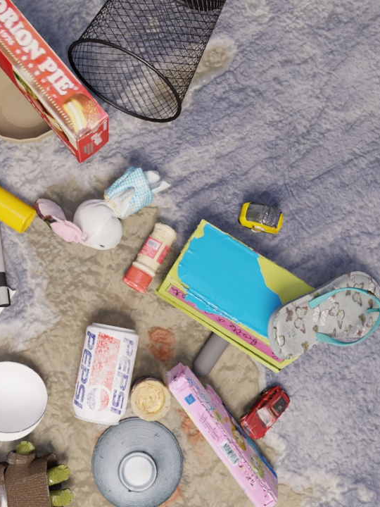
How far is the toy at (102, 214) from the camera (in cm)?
97.6
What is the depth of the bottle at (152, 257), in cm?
98.1
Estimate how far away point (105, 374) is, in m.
0.901
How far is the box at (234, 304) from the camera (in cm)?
94.8
